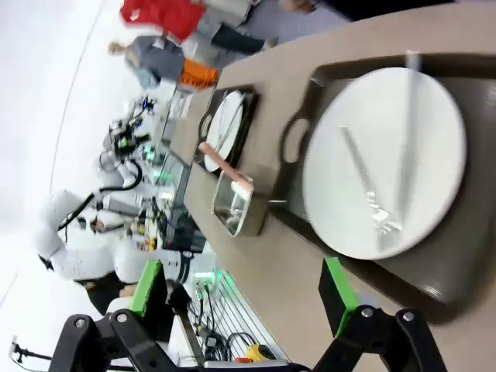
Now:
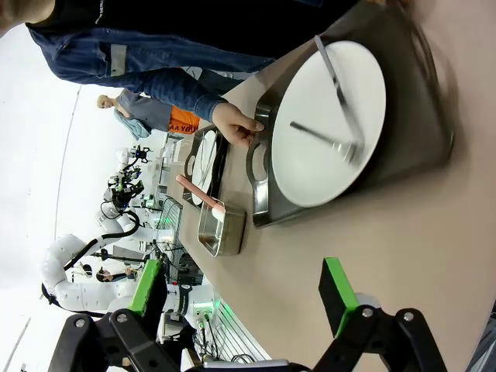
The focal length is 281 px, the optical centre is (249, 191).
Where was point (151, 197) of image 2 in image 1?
[152, 149]
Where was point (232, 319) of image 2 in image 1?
[233, 293]
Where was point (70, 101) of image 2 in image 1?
[78, 45]
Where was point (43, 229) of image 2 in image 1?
[40, 175]
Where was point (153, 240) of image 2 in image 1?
[153, 197]
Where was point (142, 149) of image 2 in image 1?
[149, 100]
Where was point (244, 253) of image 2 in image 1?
[265, 236]
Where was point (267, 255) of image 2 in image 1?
[296, 245]
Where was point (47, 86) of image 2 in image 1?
[57, 30]
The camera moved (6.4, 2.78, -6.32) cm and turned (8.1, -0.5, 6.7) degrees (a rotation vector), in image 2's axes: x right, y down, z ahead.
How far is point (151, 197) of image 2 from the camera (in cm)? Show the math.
In image 1: (152, 149)
Lens distortion: small
Corrected for the turn = (152, 149) rotated by (-8.1, 0.5, -6.7) degrees = (154, 200)
Parallax in x = 154 - 151 = 3 px, too small to triangulate
Depth: about 441.0 cm
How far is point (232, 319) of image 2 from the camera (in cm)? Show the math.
In image 1: (233, 293)
Lens distortion: too large to triangulate
Depth: about 92.4 cm
